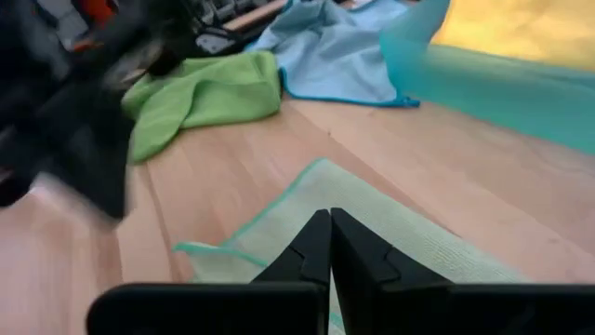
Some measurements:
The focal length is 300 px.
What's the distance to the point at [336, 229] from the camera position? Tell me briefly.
The camera sees the point at [336, 229] at a depth of 8.8 cm.
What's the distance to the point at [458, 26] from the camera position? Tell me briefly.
The camera sees the point at [458, 26] at a depth of 31.3 cm.
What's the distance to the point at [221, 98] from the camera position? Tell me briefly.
The camera sees the point at [221, 98] at a depth of 39.6 cm.
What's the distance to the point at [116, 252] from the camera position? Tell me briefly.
The camera sees the point at [116, 252] at a depth of 27.9 cm.
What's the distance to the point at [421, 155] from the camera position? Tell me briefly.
The camera sees the point at [421, 155] at a depth of 26.6 cm.
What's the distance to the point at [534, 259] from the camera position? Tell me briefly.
The camera sees the point at [534, 259] at a depth of 18.5 cm.
